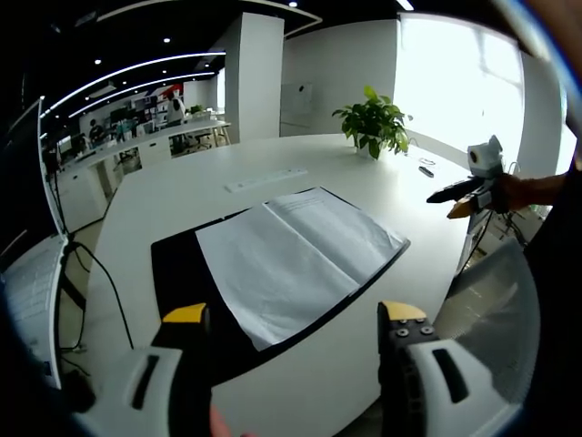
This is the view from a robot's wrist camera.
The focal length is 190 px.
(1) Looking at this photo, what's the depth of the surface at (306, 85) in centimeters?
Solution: 273.5
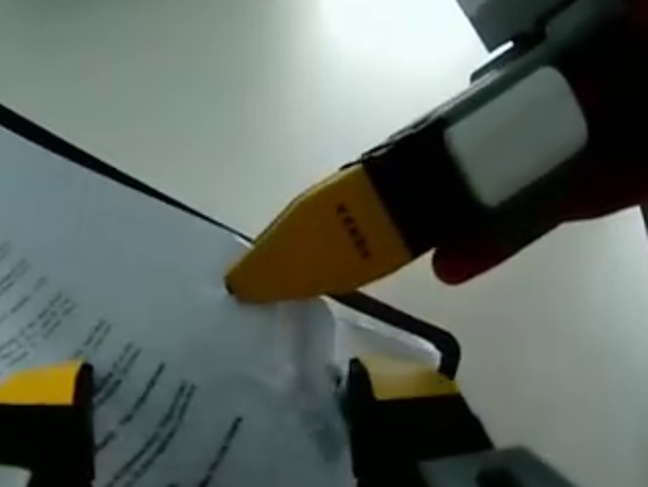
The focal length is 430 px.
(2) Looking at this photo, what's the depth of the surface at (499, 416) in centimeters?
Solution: 14.5
